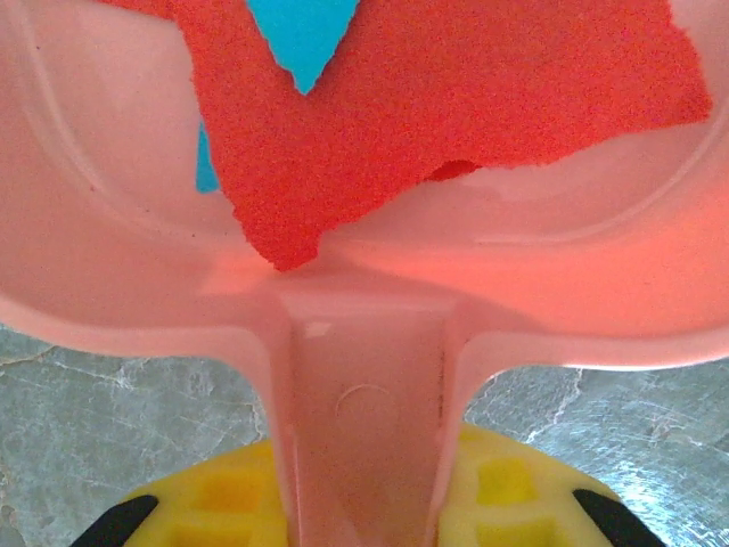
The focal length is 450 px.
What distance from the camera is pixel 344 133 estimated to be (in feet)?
0.23

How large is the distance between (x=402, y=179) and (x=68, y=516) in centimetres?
18.0

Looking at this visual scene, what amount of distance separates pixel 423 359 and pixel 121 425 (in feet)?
0.40

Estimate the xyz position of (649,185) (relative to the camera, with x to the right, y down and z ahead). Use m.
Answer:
(0.050, -0.015, 0.077)

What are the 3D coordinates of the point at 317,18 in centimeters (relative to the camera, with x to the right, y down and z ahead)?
(-0.6, -3.8, 6.5)

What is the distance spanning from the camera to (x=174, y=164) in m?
0.08

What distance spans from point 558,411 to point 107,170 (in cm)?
13.0

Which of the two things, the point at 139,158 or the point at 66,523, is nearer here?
the point at 139,158

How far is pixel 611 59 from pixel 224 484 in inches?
3.43

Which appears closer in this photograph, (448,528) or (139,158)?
(448,528)

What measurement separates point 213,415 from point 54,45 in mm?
102

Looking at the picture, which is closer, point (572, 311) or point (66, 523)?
point (572, 311)

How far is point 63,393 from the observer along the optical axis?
0.443 ft

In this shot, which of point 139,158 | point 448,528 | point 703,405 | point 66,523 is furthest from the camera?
point 66,523

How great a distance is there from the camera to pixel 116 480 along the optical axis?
0.501 ft

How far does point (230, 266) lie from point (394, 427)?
38 mm

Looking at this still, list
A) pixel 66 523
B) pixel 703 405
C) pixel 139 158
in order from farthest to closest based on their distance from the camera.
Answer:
pixel 66 523 → pixel 703 405 → pixel 139 158

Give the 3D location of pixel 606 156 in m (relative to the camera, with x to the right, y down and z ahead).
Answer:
(0.043, -0.021, 0.078)

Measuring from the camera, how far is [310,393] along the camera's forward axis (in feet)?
0.21

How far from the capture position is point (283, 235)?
72 millimetres

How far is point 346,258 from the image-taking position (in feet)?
0.26

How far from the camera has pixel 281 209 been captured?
72 millimetres

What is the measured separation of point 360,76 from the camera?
68mm
